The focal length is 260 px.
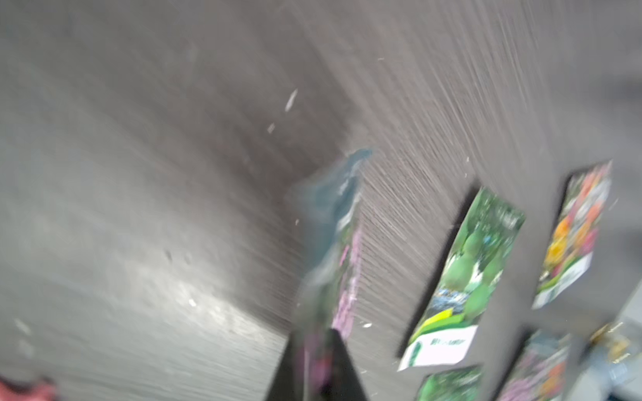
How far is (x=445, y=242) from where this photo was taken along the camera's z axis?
23.0cm

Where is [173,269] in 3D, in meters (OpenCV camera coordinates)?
(-0.075, 0.033, 0.129)

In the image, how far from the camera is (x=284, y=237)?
0.504 feet

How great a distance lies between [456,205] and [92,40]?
24.5 centimetres

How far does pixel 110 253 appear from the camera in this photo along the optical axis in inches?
4.50

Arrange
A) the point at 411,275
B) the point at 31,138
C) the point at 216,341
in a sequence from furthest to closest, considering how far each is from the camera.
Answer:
the point at 411,275 → the point at 216,341 → the point at 31,138

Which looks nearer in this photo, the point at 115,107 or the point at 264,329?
the point at 115,107

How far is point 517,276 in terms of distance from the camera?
0.32 meters

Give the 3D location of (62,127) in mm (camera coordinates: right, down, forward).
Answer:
(-99, -26, 95)

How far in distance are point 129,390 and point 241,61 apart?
169 millimetres

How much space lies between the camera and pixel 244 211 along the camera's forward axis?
13.8 centimetres

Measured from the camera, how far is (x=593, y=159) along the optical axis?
12.93 inches

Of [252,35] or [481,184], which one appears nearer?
[252,35]

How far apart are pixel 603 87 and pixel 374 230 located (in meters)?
0.32

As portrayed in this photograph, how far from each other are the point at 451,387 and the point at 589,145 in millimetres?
307

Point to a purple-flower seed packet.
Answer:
(337, 256)

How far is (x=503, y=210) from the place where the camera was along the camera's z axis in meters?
0.26

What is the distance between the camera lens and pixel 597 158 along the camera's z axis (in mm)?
332
